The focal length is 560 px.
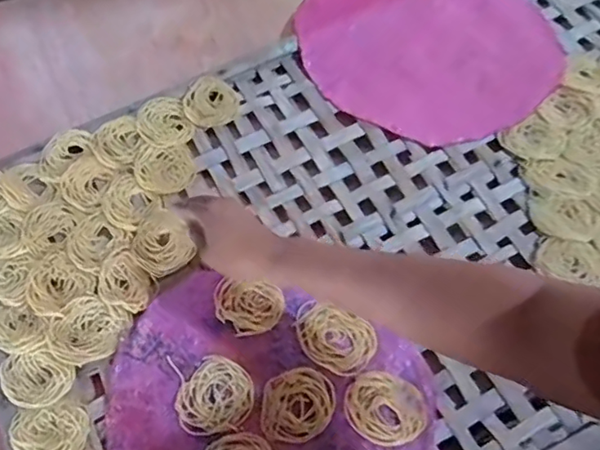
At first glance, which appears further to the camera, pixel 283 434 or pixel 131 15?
pixel 131 15

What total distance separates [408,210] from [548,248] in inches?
6.23

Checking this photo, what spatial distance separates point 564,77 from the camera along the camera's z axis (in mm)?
829

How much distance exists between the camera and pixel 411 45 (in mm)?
822

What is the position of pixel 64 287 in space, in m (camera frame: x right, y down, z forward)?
(-0.266, 0.071, 0.597)

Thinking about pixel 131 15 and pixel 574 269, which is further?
pixel 131 15

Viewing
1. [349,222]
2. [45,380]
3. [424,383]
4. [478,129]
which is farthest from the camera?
[478,129]

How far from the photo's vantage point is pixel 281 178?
28.28 inches

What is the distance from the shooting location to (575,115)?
79.9 centimetres

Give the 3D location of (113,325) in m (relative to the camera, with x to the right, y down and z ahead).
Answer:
(-0.205, 0.111, 0.589)

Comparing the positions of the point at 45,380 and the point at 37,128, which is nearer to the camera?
the point at 45,380

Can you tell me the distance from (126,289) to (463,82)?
1.765 ft

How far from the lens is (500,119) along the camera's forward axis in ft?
2.67

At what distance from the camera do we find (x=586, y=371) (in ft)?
1.21

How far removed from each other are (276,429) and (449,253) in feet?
0.96

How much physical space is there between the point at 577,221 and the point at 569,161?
0.09m

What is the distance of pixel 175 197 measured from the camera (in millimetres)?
679

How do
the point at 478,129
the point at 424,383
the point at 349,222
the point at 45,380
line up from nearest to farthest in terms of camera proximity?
the point at 45,380 → the point at 424,383 → the point at 349,222 → the point at 478,129

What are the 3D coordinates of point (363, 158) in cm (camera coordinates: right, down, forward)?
(7.7, -8.6, 74.8)

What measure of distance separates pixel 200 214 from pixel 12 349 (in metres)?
0.25

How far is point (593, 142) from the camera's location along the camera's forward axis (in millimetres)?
782

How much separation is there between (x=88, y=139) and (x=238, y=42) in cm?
27.5

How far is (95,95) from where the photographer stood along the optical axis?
0.74m
